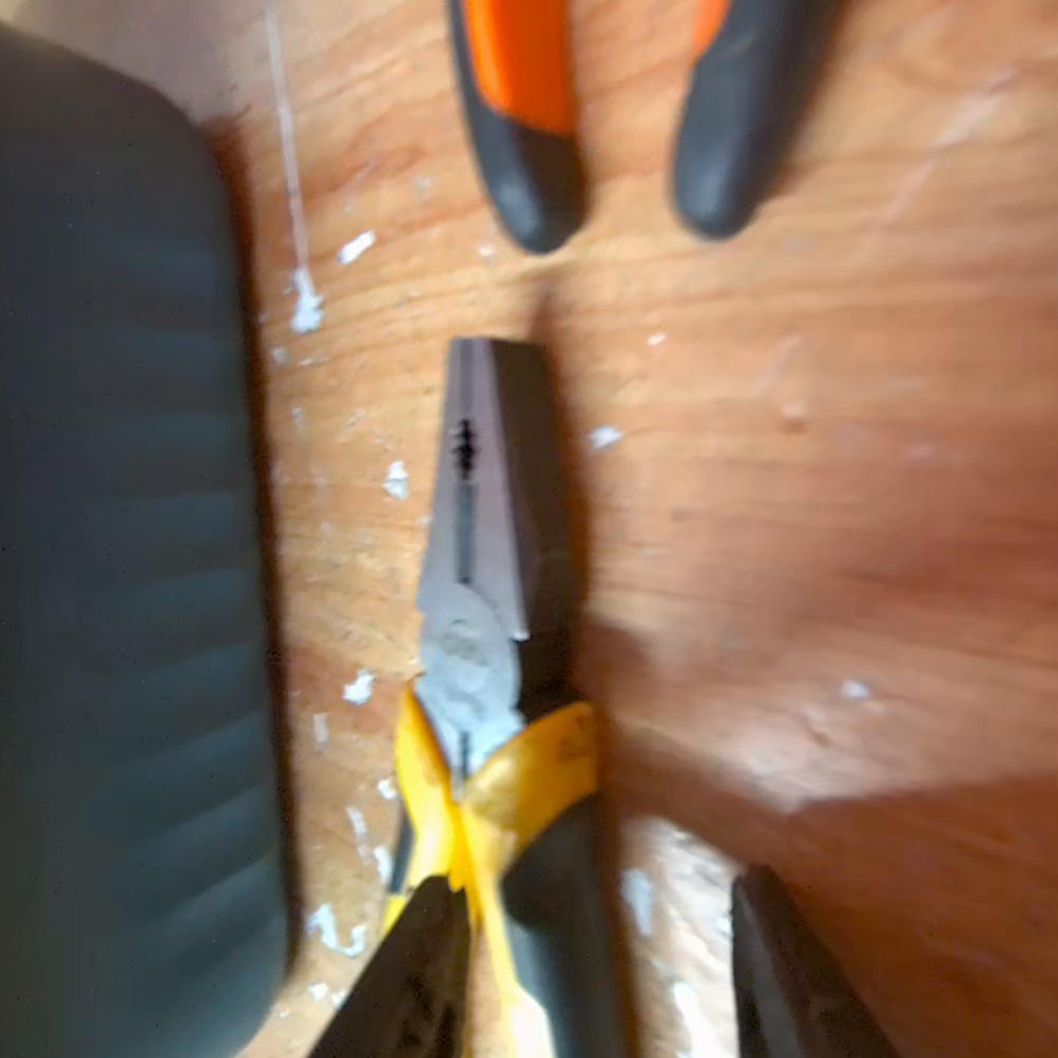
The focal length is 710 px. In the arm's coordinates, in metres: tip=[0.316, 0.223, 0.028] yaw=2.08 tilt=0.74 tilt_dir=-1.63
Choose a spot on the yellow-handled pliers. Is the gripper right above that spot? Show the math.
Yellow-handled pliers: pixel (501, 827)
Where the gripper would land: (658, 865)
Gap right in the picture: about -0.017 m
Gap up in the picture: about 0.007 m
Picture right, in the arm's axes = (cos(yaw), sin(yaw)) = (cos(2.08), sin(2.08)) = (-0.487, 0.873)
Picture up, in the arm's axes = (-sin(yaw), cos(yaw)) = (-0.873, -0.487)
Move = gap right * picture right + gap up * picture up = -0.017 * (-0.487, 0.873) + 0.007 * (-0.873, -0.487) = (0.002, -0.018) m
New position = tip + move = (0.316, 0.223) + (0.002, -0.018) = (0.318, 0.205) m
Distance to move = sqrt(0.002^2 + (-0.018)^2) = 0.018 m
Lined up (within 0.02 m)? 0.018 < 0.02, so yes
